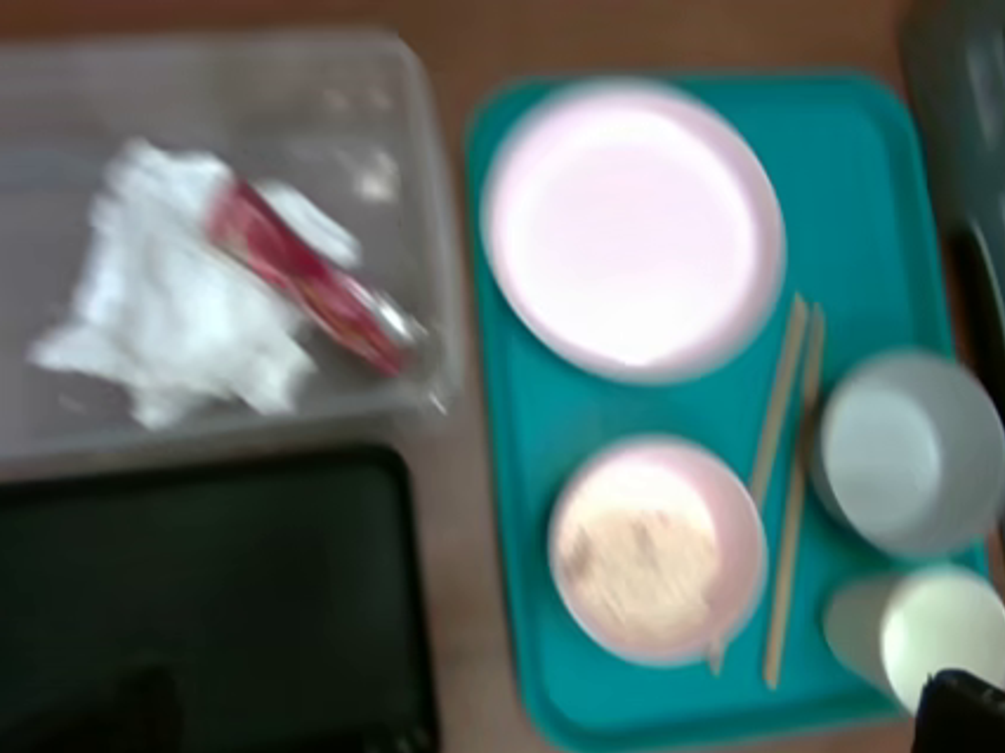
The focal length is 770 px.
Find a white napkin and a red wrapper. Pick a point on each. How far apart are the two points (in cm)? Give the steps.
White napkin: at (180, 329), depth ~ 39.5 cm
Red wrapper: at (248, 232), depth ~ 41.1 cm
Difference across the image ~ 6.1 cm
Depth difference = 41.1 - 39.5 = 1.6 cm
Distance = sqrt(difference across the image**2 + depth difference**2) = sqrt(6.1**2 + 1.6**2) = 6.3 cm
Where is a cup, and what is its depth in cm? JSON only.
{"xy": [914, 624], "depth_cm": 39.9}
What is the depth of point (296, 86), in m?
0.386
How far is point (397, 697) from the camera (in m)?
0.439
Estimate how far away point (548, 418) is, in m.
0.468
